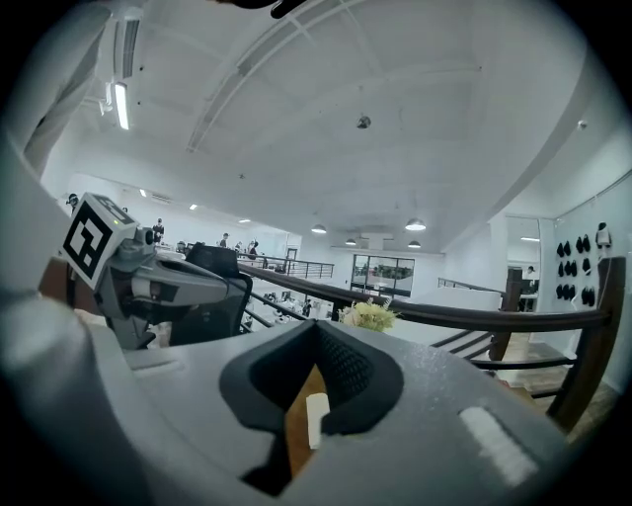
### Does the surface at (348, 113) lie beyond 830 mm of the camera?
Yes.

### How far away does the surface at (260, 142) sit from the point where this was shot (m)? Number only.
2.681

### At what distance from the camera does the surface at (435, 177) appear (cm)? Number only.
266.9

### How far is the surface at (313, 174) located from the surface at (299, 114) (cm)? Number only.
165.4

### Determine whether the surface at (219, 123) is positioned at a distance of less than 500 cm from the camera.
Yes.

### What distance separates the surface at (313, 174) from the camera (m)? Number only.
3.595

